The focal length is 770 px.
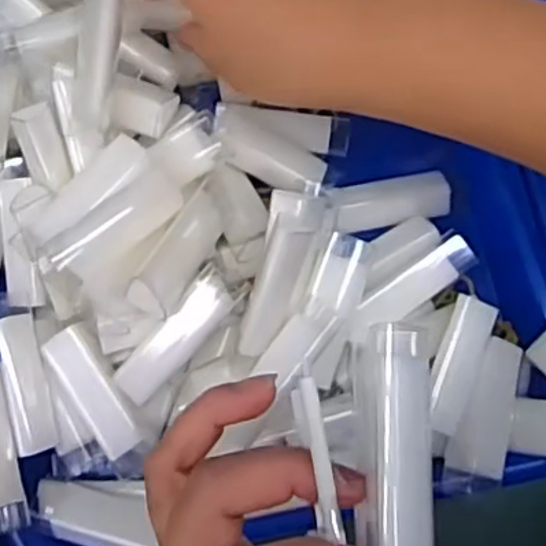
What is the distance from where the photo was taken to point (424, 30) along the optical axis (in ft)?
0.870

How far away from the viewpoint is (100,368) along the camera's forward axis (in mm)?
315

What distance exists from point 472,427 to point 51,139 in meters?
0.205

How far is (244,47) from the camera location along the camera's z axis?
28.9cm

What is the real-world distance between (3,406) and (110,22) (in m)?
0.161

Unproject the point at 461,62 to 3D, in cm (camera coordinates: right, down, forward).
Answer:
(6.5, -7.3, 26.5)

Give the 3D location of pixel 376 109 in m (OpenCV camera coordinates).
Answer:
(0.038, -0.060, 0.278)

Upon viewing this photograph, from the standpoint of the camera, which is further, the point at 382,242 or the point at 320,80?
the point at 382,242

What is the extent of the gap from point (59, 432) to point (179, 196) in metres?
0.107

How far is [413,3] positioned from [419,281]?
0.401 ft

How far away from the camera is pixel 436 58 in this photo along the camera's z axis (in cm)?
26.7

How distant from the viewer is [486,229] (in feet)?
1.174

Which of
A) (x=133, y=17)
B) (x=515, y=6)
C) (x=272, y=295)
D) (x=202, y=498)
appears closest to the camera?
(x=202, y=498)

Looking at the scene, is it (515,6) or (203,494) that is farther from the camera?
(515,6)

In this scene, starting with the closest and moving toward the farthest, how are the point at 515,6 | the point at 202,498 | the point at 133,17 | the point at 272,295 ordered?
the point at 202,498 < the point at 515,6 < the point at 272,295 < the point at 133,17

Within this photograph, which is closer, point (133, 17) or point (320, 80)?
point (320, 80)

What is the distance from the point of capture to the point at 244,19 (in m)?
0.282

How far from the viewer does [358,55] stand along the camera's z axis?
27.2 centimetres

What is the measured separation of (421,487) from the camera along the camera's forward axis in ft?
0.703

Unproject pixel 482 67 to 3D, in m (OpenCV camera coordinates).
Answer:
(0.072, -0.071, 0.263)

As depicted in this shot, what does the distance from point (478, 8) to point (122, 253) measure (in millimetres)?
160

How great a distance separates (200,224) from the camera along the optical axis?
0.328 m
